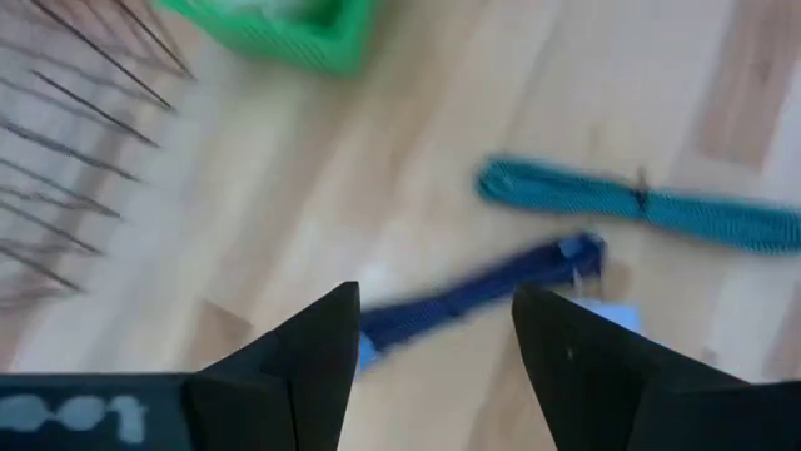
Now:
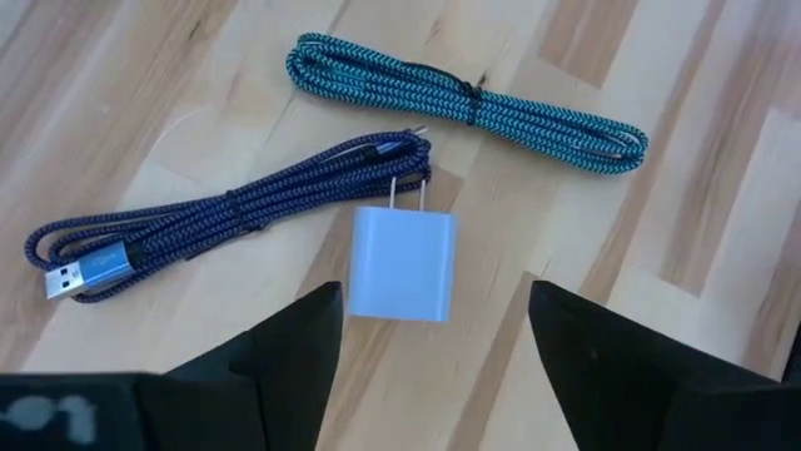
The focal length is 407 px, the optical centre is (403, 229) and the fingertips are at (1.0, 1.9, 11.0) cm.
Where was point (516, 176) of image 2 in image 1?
[684, 260]
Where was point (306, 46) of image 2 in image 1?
[494, 170]
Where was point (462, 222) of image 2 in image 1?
[638, 305]
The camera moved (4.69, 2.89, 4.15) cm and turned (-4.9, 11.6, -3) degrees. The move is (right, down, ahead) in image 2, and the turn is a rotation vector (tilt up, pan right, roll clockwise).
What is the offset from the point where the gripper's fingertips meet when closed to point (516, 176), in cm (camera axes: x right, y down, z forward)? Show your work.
Match in image 1: (684, 260)
Lens distortion: small
With the camera's turn undone = (684, 260) rotated by (4.9, -11.6, 3) degrees = (574, 235)
Parallax in y = 235 - 176 = 59 px
Pixels from centre = 235 - 229 = 6 px
Depth = (focal length × move down - pixels from centre × move ahead) / parallax = (407 × 2.89 - 6 × 4.15) / 59 = (1176.23 - 24.9) / 59 = 1151.33 / 59 = 19.5 cm
Right of the camera = (x - centre x) × depth / focal length = (516 - 403) × 19.5 / 407 = 5.4 cm
Down from the camera = (y - centre y) × depth / focal length = (176 - 229) × 19.5 / 407 = -2.5 cm
From the fingertips = (right, down, depth) - fingertips = (5.4, -2.5, 19.5) - (1.0, 1.9, 11.0) = (4.4, -4.4, 8.5) cm
Is that point where the fingertips would close? no
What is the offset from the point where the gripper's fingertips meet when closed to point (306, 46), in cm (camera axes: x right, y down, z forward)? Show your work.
Match in image 1: (494, 170)
Lens distortion: small
With the camera's turn undone = (494, 170) rotated by (4.9, -11.6, 3) degrees = (415, 138)
Parallax in x = 415 - 306 = 109 px
Pixels from centre = 415 - 403 = 12 px
Depth = (focal length × move right - pixels from centre × move ahead) / parallax = (407 × 4.69 - 12 × 4.15) / 109 = (1908.83 - 49.8) / 109 = 1859.03 / 109 = 17.1 cm
Right of the camera = (x - centre x) × depth / focal length = (306 - 403) × 17.1 / 407 = -4.1 cm
Down from the camera = (y - centre y) × depth / focal length = (46 - 229) × 17.1 / 407 = -7.7 cm
From the fingertips = (right, down, depth) - fingertips = (-4.1, -7.7, 17.1) - (1.0, 1.9, 11.0) = (-5.1, -9.6, 6.1) cm
Is that point where the fingertips would close? no
